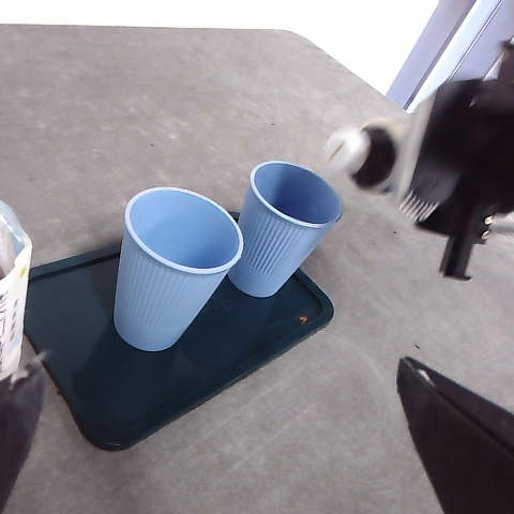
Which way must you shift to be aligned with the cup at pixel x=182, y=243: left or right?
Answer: I'm going with left.
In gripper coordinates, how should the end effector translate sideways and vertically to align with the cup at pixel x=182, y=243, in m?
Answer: Aligning the claw with the cup at pixel x=182, y=243 in the gripper's own frame takes 0.03 m to the left and 0.05 m down.
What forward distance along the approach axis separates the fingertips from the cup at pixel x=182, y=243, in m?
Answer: The cup at pixel x=182, y=243: 0.25 m.
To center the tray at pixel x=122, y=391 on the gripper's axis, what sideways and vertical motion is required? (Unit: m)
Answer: Move the gripper 0.07 m to the left and 0.14 m down.
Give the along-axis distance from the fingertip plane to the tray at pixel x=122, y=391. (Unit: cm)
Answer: 19 cm or so.
